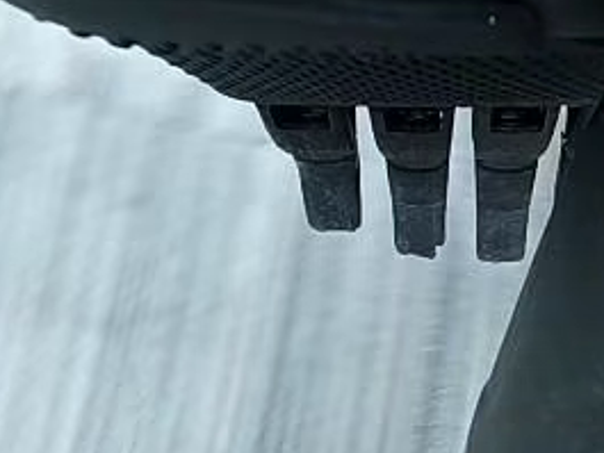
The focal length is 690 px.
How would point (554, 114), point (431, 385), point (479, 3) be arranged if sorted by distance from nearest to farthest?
point (479, 3) < point (554, 114) < point (431, 385)

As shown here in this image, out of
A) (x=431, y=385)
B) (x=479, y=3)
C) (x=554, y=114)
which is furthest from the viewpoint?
(x=431, y=385)

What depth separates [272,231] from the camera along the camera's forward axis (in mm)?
591

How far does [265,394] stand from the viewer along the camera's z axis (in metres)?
0.57

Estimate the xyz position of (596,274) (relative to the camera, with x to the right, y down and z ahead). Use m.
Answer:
(0.025, 0.004, 0.056)

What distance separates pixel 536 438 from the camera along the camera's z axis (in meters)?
0.06

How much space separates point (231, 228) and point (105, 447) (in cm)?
18.7

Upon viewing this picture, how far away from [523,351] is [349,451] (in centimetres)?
51.8

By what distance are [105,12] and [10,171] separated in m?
0.57

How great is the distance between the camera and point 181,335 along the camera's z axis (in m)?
0.58

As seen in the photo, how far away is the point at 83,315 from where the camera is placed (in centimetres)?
58.6

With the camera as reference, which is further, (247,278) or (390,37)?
(247,278)

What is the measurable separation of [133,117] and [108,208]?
0.253 ft

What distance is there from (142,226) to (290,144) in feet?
1.53

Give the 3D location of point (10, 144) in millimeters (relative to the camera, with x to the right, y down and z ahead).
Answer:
(-218, -64, 611)

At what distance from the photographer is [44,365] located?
1.906 feet

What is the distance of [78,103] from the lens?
615 millimetres

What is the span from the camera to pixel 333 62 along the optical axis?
0.278 feet

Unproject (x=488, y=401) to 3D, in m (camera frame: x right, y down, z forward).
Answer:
(0.021, 0.020, 0.075)

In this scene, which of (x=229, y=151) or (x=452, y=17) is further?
(x=229, y=151)

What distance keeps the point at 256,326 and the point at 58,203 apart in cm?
17.9

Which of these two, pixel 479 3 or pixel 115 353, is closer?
pixel 479 3

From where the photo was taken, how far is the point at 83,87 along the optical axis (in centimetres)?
61.7
